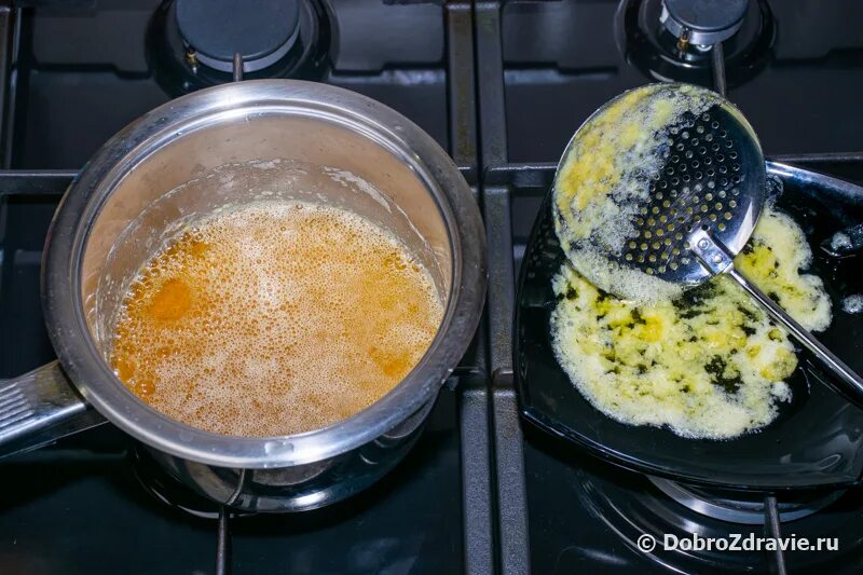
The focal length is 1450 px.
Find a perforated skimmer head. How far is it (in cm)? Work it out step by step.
Location: (700, 195)
Edges: (661, 277), (739, 113)
Span in pixels = sqrt((739 - 661)^2 + (277 - 113)^2) = 182 px
Actual span: about 8.6 cm
Depth = focal length * actual span / span in pixels = 1450 * 8.6 / 182 = 68.5 cm
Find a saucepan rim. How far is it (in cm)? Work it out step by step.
Location: (165, 132)
Edges: (45, 310), (482, 232)
Span in pixels = sqrt((482 - 45)^2 + (310 - 232)^2) = 444 px
Actual span: about 18.5 cm
Depth = focal length * actual span / span in pixels = 1450 * 18.5 / 444 = 60.4 cm
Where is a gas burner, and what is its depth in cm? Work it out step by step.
Location: (743, 503)
Edges: (651, 481), (840, 496)
Span in pixels = sqrt((840 - 651)^2 + (496 - 481)^2) = 190 px
Actual span: about 8.7 cm
Depth = focal length * actual span / span in pixels = 1450 * 8.7 / 190 = 66.4 cm
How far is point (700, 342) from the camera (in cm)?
67.9
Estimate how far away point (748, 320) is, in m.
0.684
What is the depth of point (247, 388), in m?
0.653
